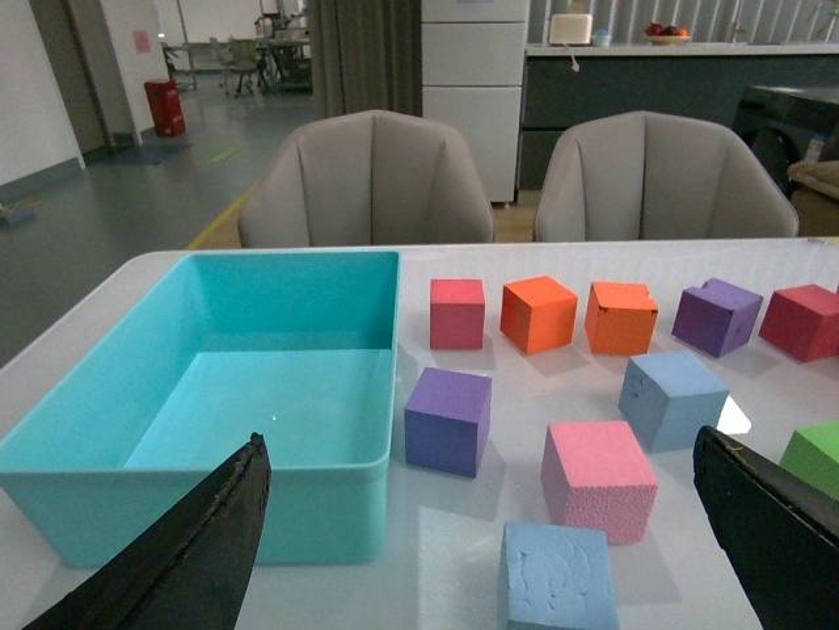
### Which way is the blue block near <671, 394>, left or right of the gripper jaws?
right

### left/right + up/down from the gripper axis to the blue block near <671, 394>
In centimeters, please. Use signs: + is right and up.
19.2, -18.6

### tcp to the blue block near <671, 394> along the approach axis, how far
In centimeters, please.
25.1

